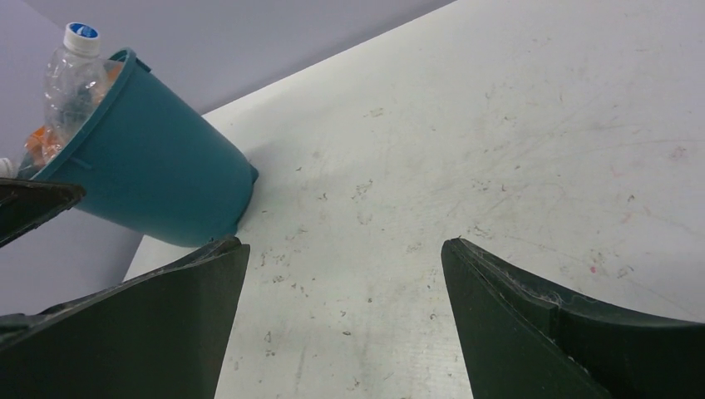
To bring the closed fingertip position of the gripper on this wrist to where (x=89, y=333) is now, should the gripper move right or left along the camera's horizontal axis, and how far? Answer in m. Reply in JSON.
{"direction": "left", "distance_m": 0.041}

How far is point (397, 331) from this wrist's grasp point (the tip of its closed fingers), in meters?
0.260

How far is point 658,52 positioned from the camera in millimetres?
367

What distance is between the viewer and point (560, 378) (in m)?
0.069

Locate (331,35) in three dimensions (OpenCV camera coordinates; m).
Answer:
(-0.037, -0.322, 0.708)

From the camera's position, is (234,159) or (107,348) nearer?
(107,348)

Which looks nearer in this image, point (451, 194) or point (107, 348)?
point (107, 348)

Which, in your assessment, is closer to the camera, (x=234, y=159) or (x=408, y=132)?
(x=408, y=132)

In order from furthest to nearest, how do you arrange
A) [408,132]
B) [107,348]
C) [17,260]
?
[17,260] → [408,132] → [107,348]

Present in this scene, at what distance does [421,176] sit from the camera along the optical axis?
0.458 metres

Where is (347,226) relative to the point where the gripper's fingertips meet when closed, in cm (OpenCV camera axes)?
(-0.1, 1.9, 33.8)

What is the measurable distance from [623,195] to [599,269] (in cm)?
7.4

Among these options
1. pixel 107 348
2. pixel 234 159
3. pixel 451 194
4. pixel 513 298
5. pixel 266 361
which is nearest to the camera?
pixel 107 348

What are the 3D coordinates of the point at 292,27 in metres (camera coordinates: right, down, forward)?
(-0.113, -0.336, 0.706)

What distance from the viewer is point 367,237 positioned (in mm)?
459

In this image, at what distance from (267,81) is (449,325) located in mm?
694

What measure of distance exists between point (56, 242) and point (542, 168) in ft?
2.837

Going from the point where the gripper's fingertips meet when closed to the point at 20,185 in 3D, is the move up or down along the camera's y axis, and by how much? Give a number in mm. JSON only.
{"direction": "up", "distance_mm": 28}

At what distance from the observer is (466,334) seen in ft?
0.398

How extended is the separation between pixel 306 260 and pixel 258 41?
0.497 meters

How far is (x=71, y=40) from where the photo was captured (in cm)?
37.9

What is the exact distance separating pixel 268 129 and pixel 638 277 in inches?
25.05

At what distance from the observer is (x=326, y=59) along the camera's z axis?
29.96 inches

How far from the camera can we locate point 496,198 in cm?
38.7

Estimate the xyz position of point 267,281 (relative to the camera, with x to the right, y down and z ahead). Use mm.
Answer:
(-119, 119, 519)

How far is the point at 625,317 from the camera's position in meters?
0.070

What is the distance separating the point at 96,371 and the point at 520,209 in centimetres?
37.5
